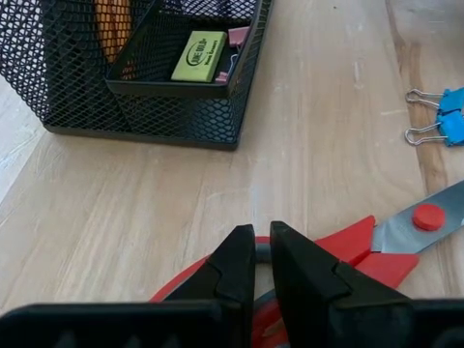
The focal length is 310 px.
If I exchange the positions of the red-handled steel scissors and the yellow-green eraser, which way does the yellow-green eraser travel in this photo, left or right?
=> right
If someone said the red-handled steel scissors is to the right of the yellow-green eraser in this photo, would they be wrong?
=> no
